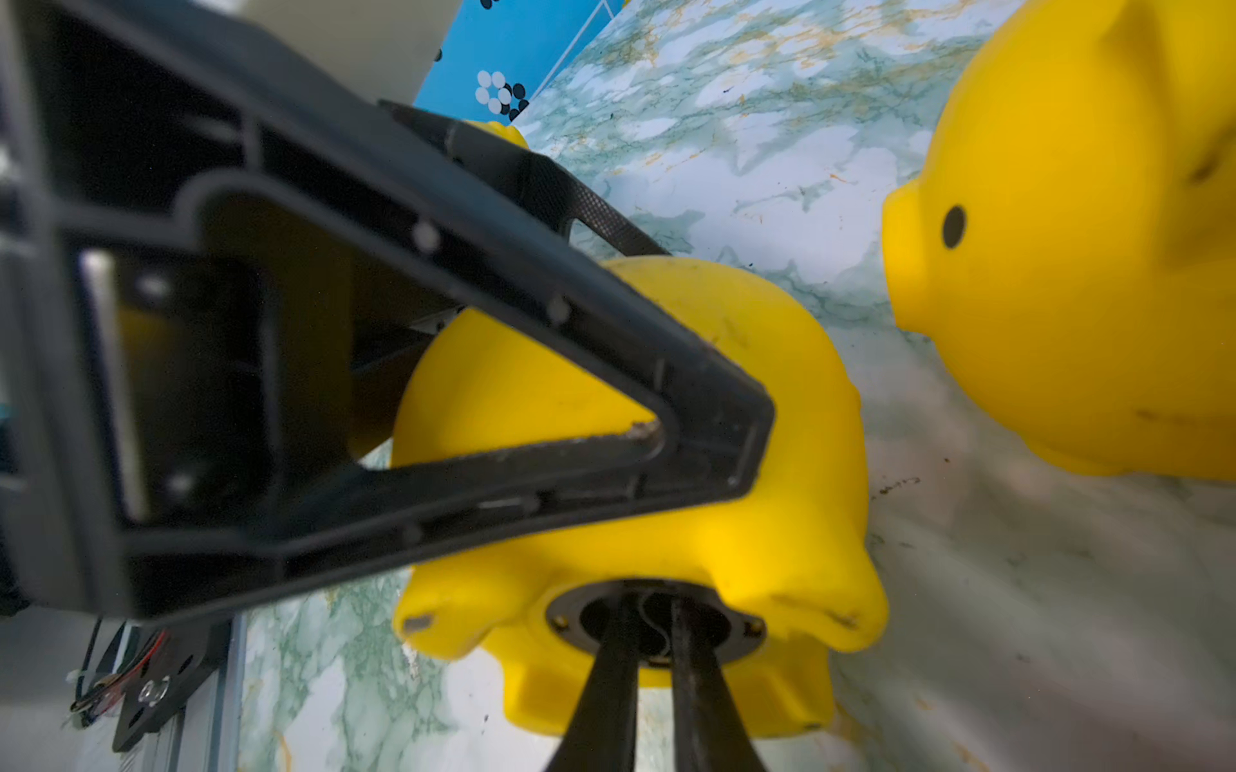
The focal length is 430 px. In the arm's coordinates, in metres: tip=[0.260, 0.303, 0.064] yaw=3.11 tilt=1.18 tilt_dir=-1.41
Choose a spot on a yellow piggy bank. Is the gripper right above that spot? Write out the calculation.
Yellow piggy bank: at (1062, 226)
Going straight down, the gripper lands at: (644, 623)
Offset right in the image ≈ 0.089 m
Offset up in the image ≈ 0.042 m
Image right, in the arm's axes = (cos(yaw), sin(yaw)) = (cos(3.11), sin(3.11)) = (-1.000, 0.032)
Image up, in the arm's axes = (-sin(yaw), cos(yaw)) = (-0.032, -1.000)
Move = offset right * image right + offset up * image up = 0.089 * (-1.000, 0.032) + 0.042 * (-0.032, -1.000) = (-0.090, -0.039) m
Goal = tip + move = (0.260, 0.303) + (-0.090, -0.039) = (0.170, 0.264) m
Length of the move = sqrt((-0.090)^2 + (-0.039)^2) = 0.098 m
Lined up (within 0.02 m)? 0.098 >= 0.02, so no
